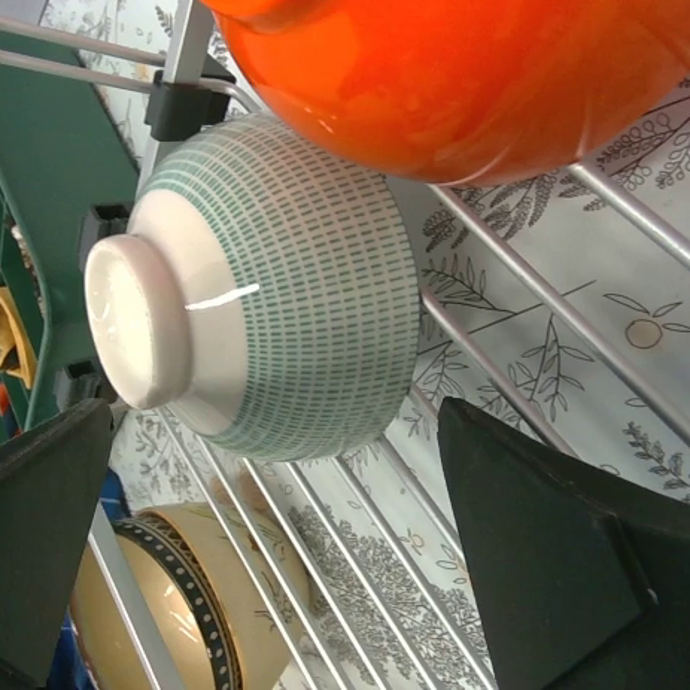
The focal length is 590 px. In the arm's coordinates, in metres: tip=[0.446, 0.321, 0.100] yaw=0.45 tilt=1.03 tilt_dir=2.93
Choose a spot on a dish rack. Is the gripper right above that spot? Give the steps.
Dish rack: pixel (184, 60)
Spot straight below the gripper: (273, 414)
Offset right in the image ≈ -0.062 m
Offset up in the image ≈ 0.090 m
Image right, in the arm's axes = (cos(yaw), sin(yaw)) = (cos(0.45), sin(0.45)) = (0.900, 0.435)
Image up, in the arm's axes = (-sin(yaw), cos(yaw)) = (-0.435, 0.900)
Move = offset right · image right + offset up · image up = -0.062 · (0.900, 0.435) + 0.090 · (-0.435, 0.900) = (-0.095, 0.054) m
Goal = tip + move = (0.446, 0.321) + (-0.095, 0.054) = (0.351, 0.375) m
Length of the move = √((-0.095)² + 0.054²) = 0.109 m
Lined up (within 0.02 m)? 0.109 ≥ 0.02, so no
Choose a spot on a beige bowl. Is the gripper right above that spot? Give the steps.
Beige bowl: pixel (221, 634)
Spot straight below the gripper: (273, 414)
Offset right in the image ≈ -0.058 m
Offset up in the image ≈ -0.126 m
Image right, in the arm's axes = (cos(yaw), sin(yaw)) = (cos(0.45), sin(0.45)) = (0.900, 0.435)
Image up, in the arm's axes = (-sin(yaw), cos(yaw)) = (-0.435, 0.900)
Move = offset right · image right + offset up · image up = -0.058 · (0.900, 0.435) + (-0.126) · (-0.435, 0.900) = (0.003, -0.139) m
Goal = tip + move = (0.446, 0.321) + (0.003, -0.139) = (0.449, 0.182) m
Length of the move = √(0.003² + (-0.139)²) = 0.139 m
Lined up (within 0.02 m)? 0.139 ≥ 0.02, so no
